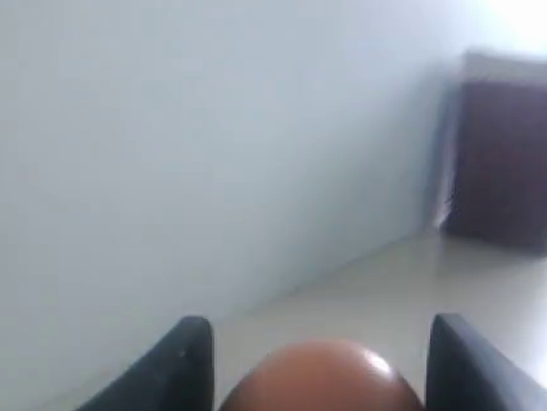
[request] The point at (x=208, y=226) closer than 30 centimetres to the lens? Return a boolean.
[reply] False
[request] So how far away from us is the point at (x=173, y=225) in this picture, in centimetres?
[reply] 68.2 centimetres
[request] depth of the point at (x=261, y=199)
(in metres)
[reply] 0.802 metres
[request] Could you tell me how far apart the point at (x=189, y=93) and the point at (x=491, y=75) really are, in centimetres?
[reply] 78.5 centimetres
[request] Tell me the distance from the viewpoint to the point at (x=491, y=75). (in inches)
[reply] 48.4 inches
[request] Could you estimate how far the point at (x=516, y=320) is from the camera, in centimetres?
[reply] 87.8 centimetres
